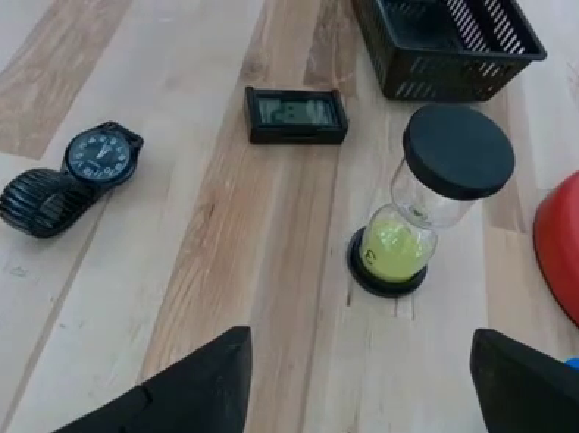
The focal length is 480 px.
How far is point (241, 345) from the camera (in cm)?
9.5
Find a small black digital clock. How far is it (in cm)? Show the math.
Position in the image: (294, 113)
Edges: (247, 115), (345, 117)
Size in pixels = sqrt((345 - 247)^2 + (117 - 115)^2) = 98 px
True size: about 6.2 cm
Distance from the camera = focal length * true size / size in pixels = 480 * 6.2 / 98 = 30.4 cm
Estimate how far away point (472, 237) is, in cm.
29.9
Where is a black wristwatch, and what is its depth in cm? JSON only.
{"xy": [75, 173], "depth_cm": 25.0}
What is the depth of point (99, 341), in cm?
22.1
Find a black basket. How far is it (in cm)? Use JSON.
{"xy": [450, 35], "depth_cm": 40.0}
